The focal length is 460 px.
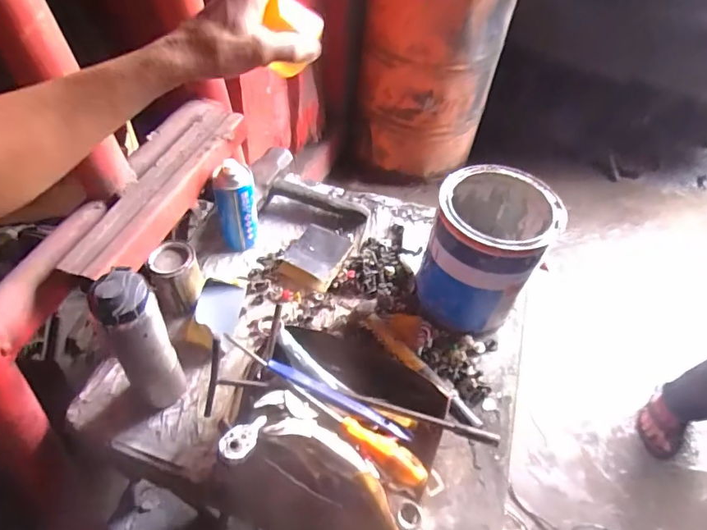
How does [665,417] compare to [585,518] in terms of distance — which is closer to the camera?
[585,518]

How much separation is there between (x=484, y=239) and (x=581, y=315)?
136.2 cm

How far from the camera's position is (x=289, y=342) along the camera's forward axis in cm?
61.7

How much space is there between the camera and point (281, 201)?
90.0cm

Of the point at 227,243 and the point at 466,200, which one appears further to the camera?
the point at 227,243

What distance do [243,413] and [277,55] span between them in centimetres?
43.5

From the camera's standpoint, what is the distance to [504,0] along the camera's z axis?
61.55 inches

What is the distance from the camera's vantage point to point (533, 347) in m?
1.617

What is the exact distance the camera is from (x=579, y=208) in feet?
6.472

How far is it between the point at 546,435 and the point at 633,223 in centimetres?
105.9

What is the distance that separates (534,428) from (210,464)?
3.794 feet

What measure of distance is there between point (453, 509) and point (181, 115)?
2.470ft

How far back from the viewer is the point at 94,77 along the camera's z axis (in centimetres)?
37.0

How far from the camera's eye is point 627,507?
1.321 metres

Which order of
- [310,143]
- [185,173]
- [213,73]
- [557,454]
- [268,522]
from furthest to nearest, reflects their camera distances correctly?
[310,143] > [557,454] > [185,173] > [268,522] > [213,73]

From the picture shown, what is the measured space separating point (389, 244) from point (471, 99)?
122.5 cm

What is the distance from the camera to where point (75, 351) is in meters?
0.909

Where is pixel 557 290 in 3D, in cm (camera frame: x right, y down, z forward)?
(74.1, 9.1, 176.3)

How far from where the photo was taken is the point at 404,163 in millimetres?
2006

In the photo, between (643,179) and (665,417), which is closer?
(665,417)

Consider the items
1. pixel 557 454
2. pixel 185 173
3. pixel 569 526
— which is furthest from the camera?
pixel 557 454

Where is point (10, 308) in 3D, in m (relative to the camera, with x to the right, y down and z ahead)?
(-0.437, 0.055, 0.554)

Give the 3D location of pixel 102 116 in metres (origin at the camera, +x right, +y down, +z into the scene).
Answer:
(-0.218, -0.128, 0.383)
